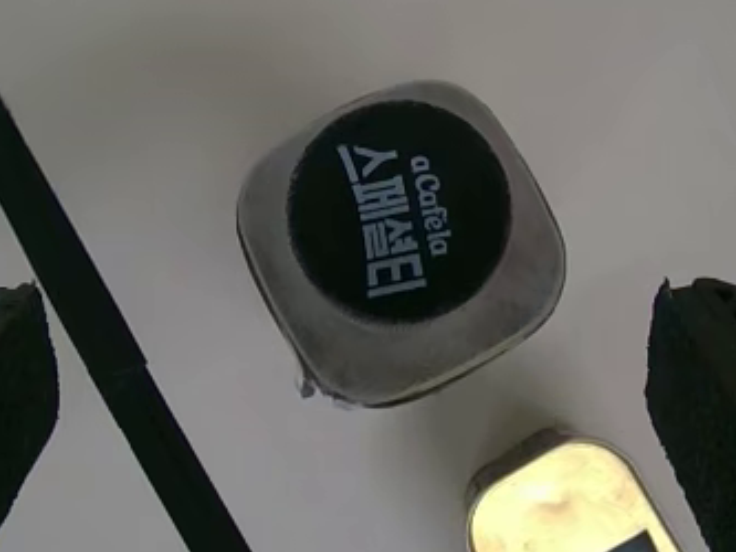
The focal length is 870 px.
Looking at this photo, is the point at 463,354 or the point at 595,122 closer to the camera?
the point at 463,354

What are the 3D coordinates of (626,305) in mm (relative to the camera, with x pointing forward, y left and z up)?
(307, -93, -11)

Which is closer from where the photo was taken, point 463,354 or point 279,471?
point 463,354

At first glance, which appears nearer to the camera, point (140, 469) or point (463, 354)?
point (463, 354)

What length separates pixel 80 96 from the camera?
32.1 centimetres

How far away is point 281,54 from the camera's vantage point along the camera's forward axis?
0.318 m

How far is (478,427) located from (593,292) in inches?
2.48

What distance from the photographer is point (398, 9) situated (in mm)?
317

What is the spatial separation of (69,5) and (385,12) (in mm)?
117

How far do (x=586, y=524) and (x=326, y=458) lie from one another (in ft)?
0.312

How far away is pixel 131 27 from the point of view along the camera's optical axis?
321 mm

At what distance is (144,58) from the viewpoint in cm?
32.0

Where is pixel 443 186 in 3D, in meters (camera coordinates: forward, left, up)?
(0.147, -0.013, 0.015)

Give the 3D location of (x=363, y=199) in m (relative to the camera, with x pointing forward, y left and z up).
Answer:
(0.148, 0.001, 0.013)

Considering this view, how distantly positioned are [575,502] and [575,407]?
0.053 metres

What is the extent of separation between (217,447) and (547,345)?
122 millimetres

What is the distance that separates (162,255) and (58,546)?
0.108 metres

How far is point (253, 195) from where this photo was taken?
0.637ft

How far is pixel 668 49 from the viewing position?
0.312 metres

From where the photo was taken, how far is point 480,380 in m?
0.308

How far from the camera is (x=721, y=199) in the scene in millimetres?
308
